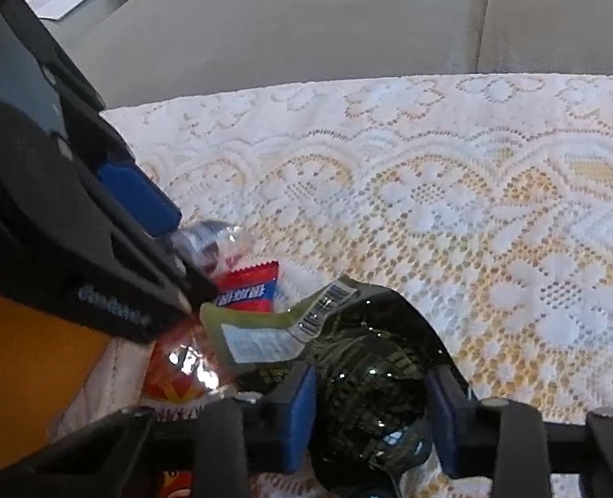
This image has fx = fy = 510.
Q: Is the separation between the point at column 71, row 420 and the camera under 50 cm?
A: yes
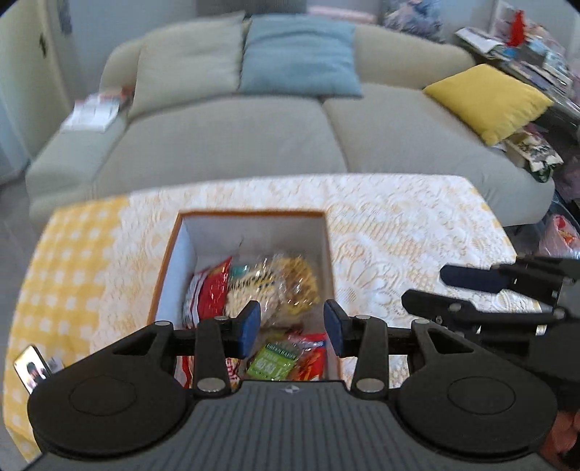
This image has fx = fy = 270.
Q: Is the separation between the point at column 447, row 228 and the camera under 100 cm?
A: yes
